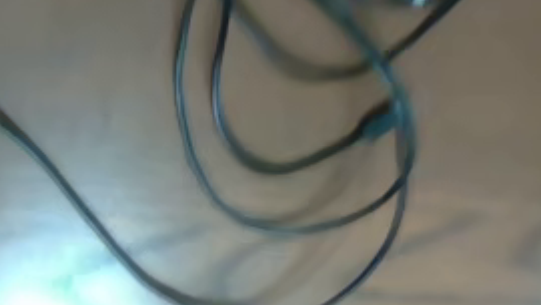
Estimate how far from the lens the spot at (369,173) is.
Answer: 440 millimeters
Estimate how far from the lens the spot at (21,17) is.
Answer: 354 millimeters
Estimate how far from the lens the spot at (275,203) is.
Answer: 421 millimeters
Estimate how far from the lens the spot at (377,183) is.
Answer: 443 millimeters
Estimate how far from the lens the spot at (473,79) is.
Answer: 454 millimeters
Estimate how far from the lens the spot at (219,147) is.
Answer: 402 millimeters
